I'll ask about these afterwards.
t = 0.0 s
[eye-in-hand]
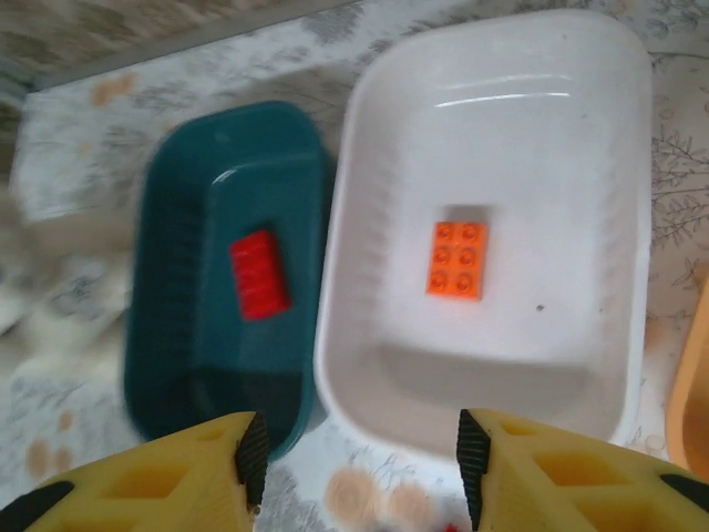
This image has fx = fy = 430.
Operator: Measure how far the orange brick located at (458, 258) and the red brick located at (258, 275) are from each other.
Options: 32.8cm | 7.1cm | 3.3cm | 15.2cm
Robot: 15.2cm
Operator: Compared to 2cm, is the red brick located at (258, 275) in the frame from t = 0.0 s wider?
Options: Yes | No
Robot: Yes
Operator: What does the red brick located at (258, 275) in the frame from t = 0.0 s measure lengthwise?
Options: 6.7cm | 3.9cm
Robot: 6.7cm
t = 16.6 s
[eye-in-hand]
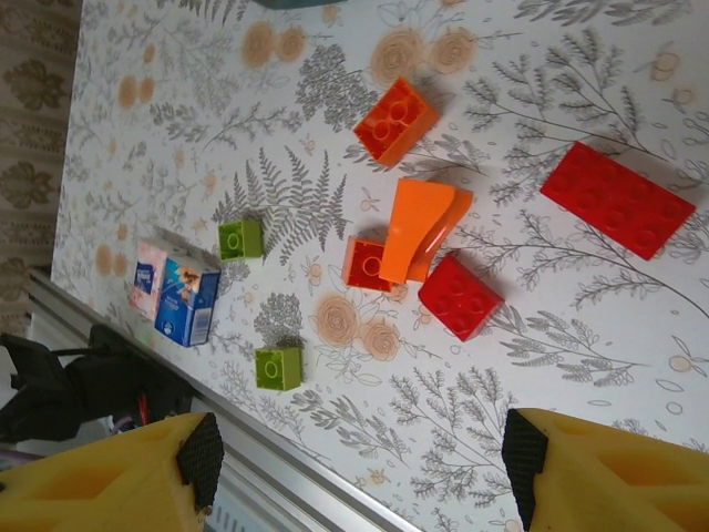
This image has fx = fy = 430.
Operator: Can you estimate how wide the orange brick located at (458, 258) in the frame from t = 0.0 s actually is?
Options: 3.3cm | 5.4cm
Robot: 3.3cm
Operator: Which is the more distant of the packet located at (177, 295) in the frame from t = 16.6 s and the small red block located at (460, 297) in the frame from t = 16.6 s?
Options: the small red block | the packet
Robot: the packet
